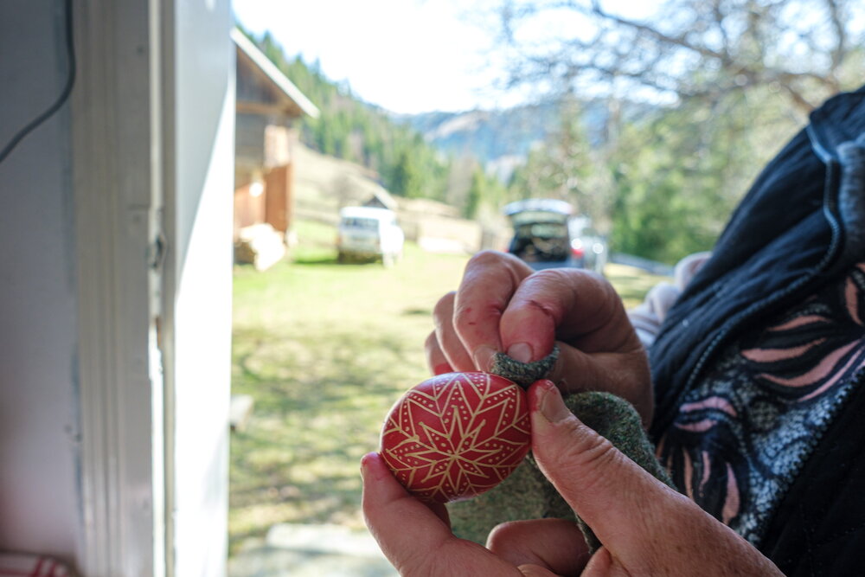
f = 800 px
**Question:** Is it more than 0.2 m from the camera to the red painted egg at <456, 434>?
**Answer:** Yes.

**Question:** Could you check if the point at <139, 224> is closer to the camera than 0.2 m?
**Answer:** No.

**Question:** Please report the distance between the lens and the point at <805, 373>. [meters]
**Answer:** 0.306 m.

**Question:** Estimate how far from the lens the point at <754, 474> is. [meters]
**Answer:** 0.300 m.

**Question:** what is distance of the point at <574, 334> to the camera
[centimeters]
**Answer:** 32.9 cm.

